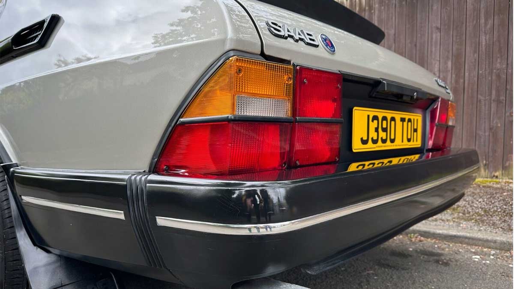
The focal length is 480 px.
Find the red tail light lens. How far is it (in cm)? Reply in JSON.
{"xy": [225, 148], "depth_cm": 107.8}
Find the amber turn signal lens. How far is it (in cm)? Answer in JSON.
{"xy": [246, 90], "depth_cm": 108.2}
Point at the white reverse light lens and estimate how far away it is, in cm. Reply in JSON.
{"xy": [261, 106], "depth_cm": 110.5}
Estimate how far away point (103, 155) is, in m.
1.236
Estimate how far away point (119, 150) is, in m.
1.202
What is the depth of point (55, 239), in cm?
136.1
